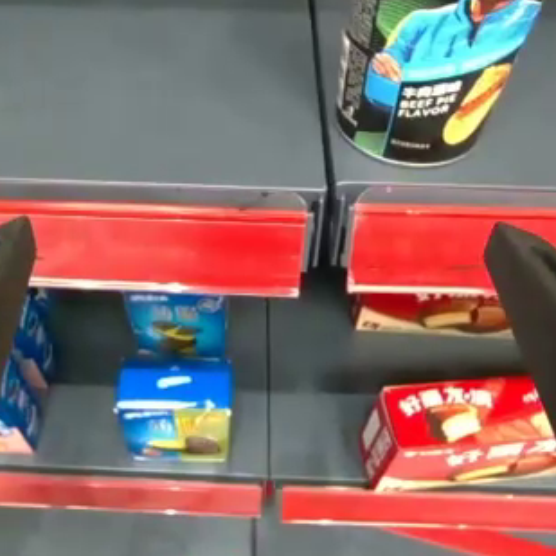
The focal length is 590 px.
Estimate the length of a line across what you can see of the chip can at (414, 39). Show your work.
Physical size ≈ 6.5 cm
Edge pixels: (346, 31), (517, 53)
Size in pixels = √((517 − 346)² + (53 − 31)²) = 172 px
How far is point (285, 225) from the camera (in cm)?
25.6
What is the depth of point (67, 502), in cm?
58.1
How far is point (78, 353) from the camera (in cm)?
63.1
